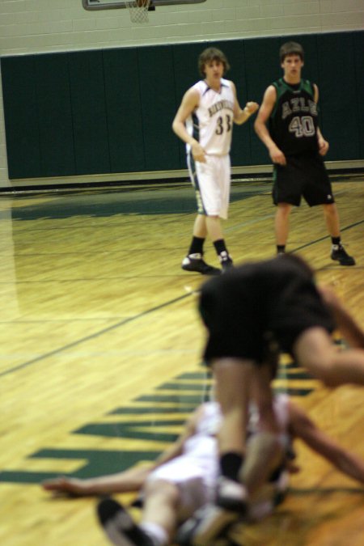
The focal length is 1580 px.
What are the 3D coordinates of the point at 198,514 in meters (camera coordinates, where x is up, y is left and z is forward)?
(-0.70, -0.05, 4.59)

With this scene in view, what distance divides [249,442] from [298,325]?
1.37 ft

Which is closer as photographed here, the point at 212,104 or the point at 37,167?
the point at 212,104

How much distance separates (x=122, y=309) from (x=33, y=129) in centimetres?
1972

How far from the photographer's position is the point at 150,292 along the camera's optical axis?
12060mm

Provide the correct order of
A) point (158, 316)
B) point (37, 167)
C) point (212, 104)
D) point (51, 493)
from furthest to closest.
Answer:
point (37, 167) → point (212, 104) → point (158, 316) → point (51, 493)

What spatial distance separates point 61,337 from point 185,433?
4.50 m

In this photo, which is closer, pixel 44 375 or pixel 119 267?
pixel 44 375

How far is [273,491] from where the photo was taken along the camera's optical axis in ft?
16.8

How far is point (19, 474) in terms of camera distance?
597 cm

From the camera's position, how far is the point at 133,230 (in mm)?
19158

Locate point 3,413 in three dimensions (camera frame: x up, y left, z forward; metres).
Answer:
(-0.65, 0.82, 7.29)

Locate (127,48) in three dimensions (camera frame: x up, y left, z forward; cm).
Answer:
(420, 102, 2947)

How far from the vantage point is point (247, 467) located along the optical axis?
485cm

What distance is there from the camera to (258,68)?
28.7m

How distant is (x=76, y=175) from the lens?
3053 cm

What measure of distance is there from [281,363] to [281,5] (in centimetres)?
2079

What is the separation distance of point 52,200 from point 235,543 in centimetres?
2334

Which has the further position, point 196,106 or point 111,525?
point 196,106

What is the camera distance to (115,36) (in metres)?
29.5

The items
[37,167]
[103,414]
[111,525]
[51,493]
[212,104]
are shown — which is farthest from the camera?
[37,167]

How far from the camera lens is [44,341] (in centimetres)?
971

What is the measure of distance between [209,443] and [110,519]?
0.92 m
